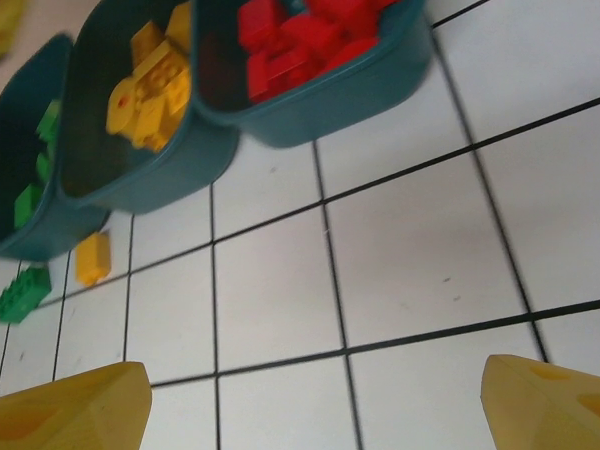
sensor-to-pixel (x=574, y=442) distance (centimetres): 6.1
estimated depth of pixel (x=447, y=351) (centimetres): 20.2
measured depth of pixel (x=78, y=98) (centimetres): 38.7
pixel (x=388, y=405) or pixel (x=329, y=7) in front: pixel (x=388, y=405)
distance from camera to pixel (x=212, y=4) (centimetres): 32.4
depth to pixel (x=449, y=287) (centimetres): 21.2
estimated 3D distance, pixel (x=388, y=405) to pixel (x=78, y=98) (centimetres): 38.7
